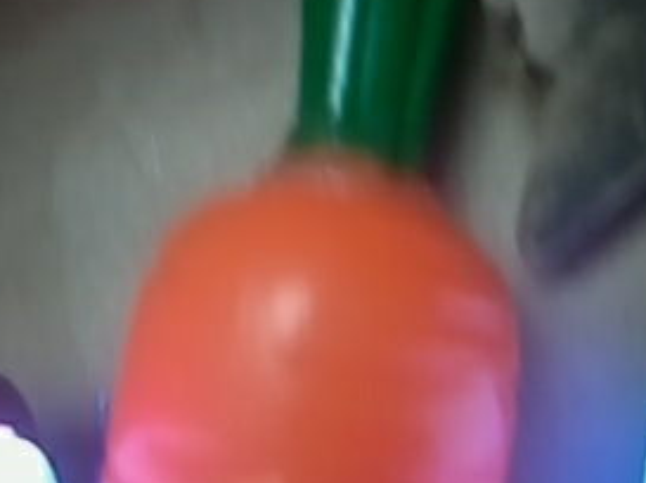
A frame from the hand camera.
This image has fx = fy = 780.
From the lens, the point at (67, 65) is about 84 millimeters away.
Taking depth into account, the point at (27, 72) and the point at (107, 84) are 9 millimeters apart.
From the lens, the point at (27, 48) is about 83 millimeters away.
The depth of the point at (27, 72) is 84 millimeters.
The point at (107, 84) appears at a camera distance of 84 millimeters.
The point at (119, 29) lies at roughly 83 millimeters from the camera.
